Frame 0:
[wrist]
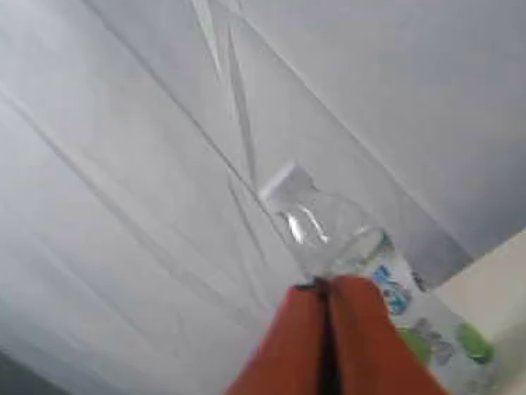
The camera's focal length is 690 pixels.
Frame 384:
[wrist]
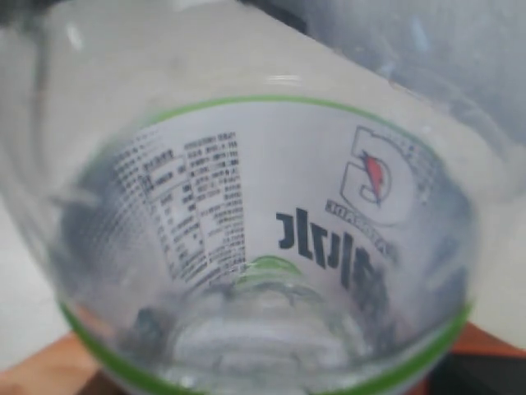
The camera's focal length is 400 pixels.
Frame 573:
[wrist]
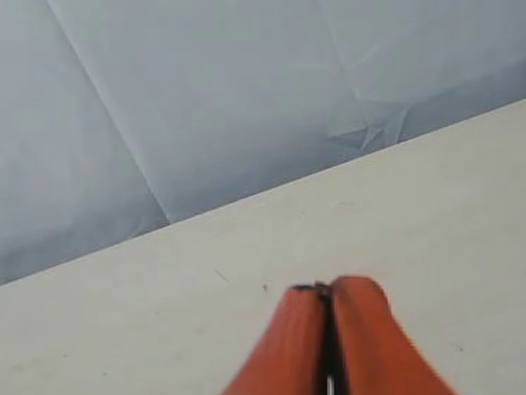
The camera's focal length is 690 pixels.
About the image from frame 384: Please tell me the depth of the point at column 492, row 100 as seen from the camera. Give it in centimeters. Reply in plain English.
The point at column 492, row 100 has a depth from the camera of 55.0 cm.
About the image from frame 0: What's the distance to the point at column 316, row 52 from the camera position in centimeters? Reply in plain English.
From the look of it, the point at column 316, row 52 is 75.1 cm from the camera.
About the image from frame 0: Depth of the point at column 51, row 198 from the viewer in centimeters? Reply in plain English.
Relative to the camera, the point at column 51, row 198 sits at a depth of 94.6 cm.
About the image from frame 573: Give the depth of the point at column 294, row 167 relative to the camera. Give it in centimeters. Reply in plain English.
The scene depth at the point at column 294, row 167 is 77.5 cm.
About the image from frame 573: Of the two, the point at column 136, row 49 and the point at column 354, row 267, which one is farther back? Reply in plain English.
Of the point at column 136, row 49 and the point at column 354, row 267, the more distant from the viewpoint is the point at column 136, row 49.
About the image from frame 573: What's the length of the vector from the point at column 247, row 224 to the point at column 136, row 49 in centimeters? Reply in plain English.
The straight-line distance between the point at column 247, row 224 and the point at column 136, row 49 is 22.4 cm.
